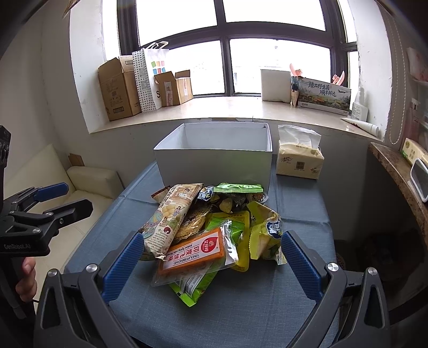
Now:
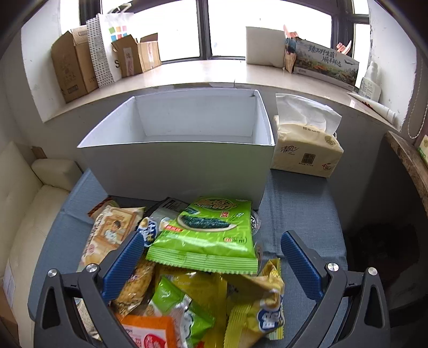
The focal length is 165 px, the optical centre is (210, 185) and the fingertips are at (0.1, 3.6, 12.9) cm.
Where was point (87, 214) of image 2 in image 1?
[150, 196]
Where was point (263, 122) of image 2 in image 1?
[269, 142]
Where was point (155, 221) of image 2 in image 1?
[210, 188]
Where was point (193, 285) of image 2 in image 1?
[231, 216]
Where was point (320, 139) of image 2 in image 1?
[307, 151]
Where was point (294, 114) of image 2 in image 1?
[290, 138]
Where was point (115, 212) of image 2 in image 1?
[184, 185]
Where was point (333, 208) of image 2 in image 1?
[319, 196]
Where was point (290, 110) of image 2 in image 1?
[287, 135]
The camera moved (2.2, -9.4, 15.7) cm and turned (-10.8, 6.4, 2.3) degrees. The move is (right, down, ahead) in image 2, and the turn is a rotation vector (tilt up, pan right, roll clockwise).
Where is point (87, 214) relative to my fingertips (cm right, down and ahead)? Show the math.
In image 1: (150, 196)
Lens distortion: too large to triangulate
Depth ≈ 23.8 cm
Right of the camera ≈ -22.7 cm
Down from the camera ≈ 5.3 cm
Offset = (right, down, depth) − fingertips = (-22.7, 5.3, 23.8) − (0.1, 3.6, 12.9) = (-22.8, 1.7, 10.9) cm
Would closing now pinch that exact spot? no
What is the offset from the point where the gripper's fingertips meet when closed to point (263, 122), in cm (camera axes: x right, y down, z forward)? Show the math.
In image 1: (269, 142)
Lens distortion: small
With the camera's turn undone = (269, 142) rotated by (10.8, -6.4, -2.3) degrees = (250, 107)
Shift in y = 107 − 122 = -15 px
Pixels from centre = 107 − 185 = -78 px
Depth = (focal length × move down − pixels from centre × move ahead) ÷ shift = (165 × (-9.4) − (-78) × 15.7) ÷ (-15) = (-1551 − (-1224.6)) ÷ (-15) = -326.4 ÷ (-15) = 21.8 cm
Right of the camera ≈ 7.6 cm
Down from the camera ≈ -9.1 cm
Offset = (right, down, depth) − fingertips = (7.6, -9.1, 21.8) − (0.1, 3.6, 12.9) = (7.5, -12.7, 8.9) cm
Would closing now pinch that exact spot? no
